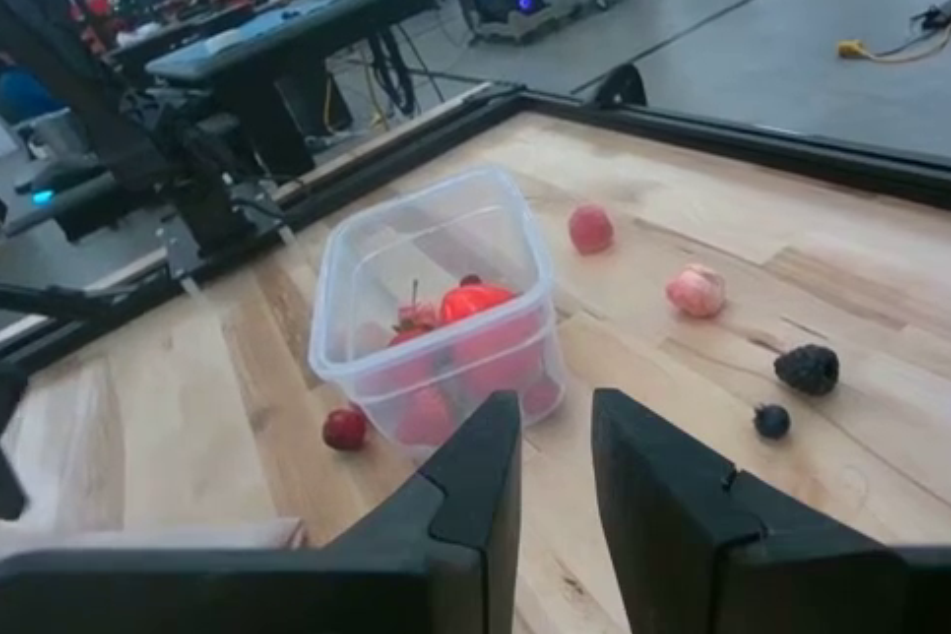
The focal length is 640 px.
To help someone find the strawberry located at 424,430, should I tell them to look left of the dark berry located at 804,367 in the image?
yes
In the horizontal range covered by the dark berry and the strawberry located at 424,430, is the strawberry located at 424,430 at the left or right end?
left
